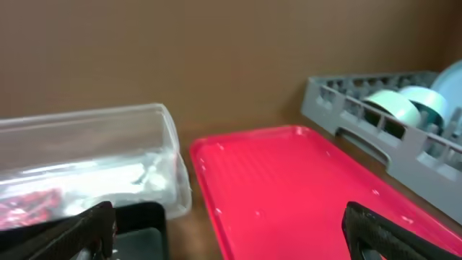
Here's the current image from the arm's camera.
Query: Estimate the left/right move needed to align the gripper with the red tray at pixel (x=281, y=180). (Unit: mm)
Result: Right: 89 millimetres
Query: Advance the TCP 350 millimetres along its approach direction: would it remain short of the red tray?
Result: No
